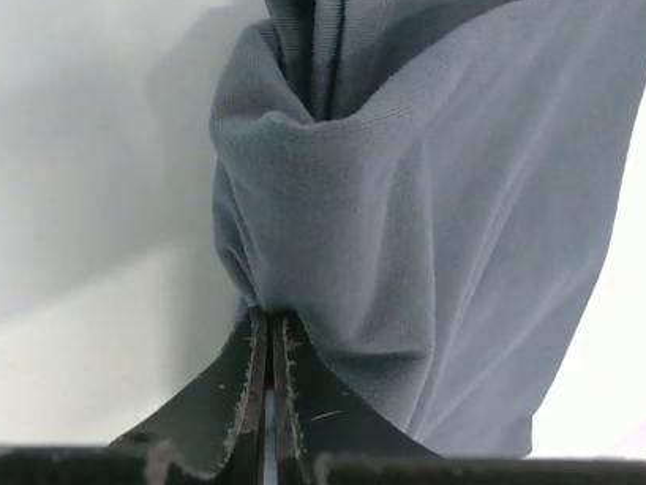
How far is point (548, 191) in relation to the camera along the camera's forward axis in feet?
0.992

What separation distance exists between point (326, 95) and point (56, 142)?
0.080 meters

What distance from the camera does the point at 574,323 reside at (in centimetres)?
38.2

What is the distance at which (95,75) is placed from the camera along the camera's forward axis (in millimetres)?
163

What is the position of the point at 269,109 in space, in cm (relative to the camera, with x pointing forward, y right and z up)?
(16.7, -1.5, 3.7)

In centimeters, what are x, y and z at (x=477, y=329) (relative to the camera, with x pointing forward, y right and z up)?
(28.8, 7.0, -3.9)

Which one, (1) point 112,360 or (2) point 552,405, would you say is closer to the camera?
(1) point 112,360

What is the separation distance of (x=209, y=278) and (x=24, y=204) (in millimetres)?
64

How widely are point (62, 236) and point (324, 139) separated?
8.0cm

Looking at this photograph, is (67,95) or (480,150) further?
(480,150)

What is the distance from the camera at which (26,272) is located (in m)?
0.165

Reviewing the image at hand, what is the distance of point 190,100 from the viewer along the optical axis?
180 mm

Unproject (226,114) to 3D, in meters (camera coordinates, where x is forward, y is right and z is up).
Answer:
(0.168, -0.027, 0.036)

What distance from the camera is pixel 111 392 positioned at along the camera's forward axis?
195 millimetres

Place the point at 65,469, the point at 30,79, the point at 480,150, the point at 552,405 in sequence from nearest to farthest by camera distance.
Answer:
the point at 65,469
the point at 30,79
the point at 480,150
the point at 552,405

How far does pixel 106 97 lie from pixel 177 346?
0.279ft

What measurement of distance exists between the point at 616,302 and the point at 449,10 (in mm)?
268

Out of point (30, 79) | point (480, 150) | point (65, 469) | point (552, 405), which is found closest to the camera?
point (65, 469)

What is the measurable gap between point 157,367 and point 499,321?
170 mm

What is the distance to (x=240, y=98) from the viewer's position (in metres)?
0.167

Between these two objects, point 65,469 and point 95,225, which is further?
point 95,225

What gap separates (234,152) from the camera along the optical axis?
0.161m

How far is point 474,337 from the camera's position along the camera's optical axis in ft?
0.943
